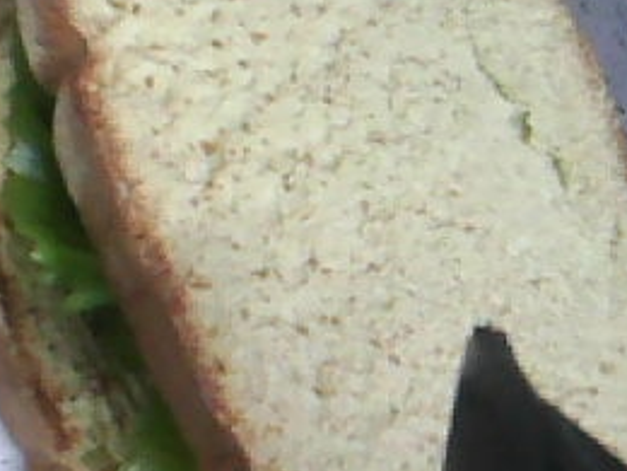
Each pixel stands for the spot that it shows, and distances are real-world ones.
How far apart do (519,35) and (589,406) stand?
71 mm

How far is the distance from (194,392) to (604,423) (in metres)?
0.080

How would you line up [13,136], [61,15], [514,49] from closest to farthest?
[61,15], [13,136], [514,49]

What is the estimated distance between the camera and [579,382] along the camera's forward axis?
0.221 m

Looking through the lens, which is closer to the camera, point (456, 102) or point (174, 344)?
point (174, 344)

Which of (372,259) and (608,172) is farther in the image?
(608,172)

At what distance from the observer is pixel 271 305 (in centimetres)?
19.0

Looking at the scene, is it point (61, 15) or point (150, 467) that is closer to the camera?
point (61, 15)

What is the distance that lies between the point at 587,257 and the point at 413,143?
0.137 feet

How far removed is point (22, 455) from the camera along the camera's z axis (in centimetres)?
21.6

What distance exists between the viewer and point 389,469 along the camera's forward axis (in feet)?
0.639

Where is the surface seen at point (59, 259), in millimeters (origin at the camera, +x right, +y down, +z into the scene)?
(-44, 4, 200)

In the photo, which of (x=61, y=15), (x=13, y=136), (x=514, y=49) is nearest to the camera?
(x=61, y=15)

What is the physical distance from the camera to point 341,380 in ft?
0.636

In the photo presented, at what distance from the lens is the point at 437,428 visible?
20.2cm

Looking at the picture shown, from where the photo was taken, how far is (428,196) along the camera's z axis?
0.211 metres

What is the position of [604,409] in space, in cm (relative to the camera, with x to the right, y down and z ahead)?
(5.2, 3.1, 22.2)

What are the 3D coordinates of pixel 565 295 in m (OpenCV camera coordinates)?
(0.046, 0.011, 0.223)

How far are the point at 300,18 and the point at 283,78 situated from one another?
12 millimetres

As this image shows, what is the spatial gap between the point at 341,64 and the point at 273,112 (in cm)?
1.8

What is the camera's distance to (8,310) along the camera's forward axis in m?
0.203

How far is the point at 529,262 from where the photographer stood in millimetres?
221
